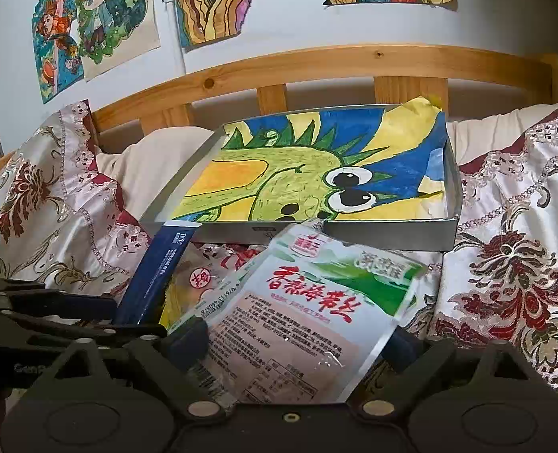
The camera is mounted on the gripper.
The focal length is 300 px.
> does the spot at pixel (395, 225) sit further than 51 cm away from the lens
No.
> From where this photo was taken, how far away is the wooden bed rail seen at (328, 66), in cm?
The depth of the wooden bed rail seen at (328, 66) is 41.0 cm.
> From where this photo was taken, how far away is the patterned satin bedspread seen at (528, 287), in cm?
From the viewpoint of this photo, the patterned satin bedspread seen at (528, 287) is 14.0 cm away.
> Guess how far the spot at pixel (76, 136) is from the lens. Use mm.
Looking through the camera, the spot at pixel (76, 136) is about 477 mm away.
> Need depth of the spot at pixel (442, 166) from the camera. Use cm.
The z-distance from the camera to the spot at pixel (442, 166) is 27.5 cm.
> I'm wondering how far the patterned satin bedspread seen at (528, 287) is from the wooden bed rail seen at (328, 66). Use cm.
The straight-line distance between the wooden bed rail seen at (328, 66) and the patterned satin bedspread seen at (528, 287) is 40.2 cm.
